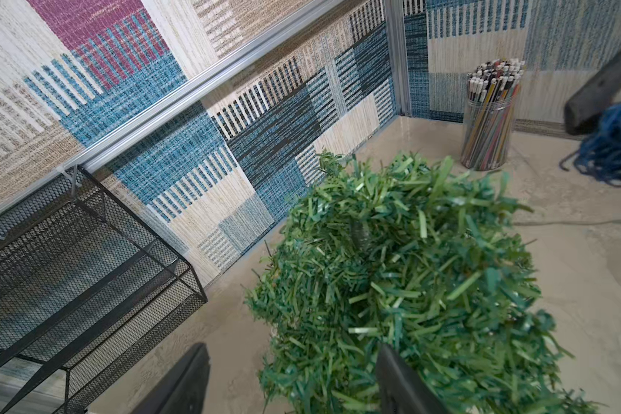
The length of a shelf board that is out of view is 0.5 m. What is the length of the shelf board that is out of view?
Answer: The shelf board is 0.5 m long.
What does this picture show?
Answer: It shows a bushy clump of artificial-looking greenery on a desk, with a black mesh organizer, a clear container of pencils and patterned panels around it.
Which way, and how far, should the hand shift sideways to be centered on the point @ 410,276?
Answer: Estimate: 6.0 centimetres right.
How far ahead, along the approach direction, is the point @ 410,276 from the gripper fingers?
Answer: That'd be 3.7 centimetres.
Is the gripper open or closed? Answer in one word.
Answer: Open
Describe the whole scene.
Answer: A tilted view looks down on a beige surface with a leafy green mass in the middle and two dark gripper fingers at the bottom edge. A black wire-mesh rack stands on the left, and a clear container full of pencils sits near the corner at the back. Patchwork-patterned panels in blue, cream, black and purple enclose the area, and a bundle of blue cord is at the right edge.
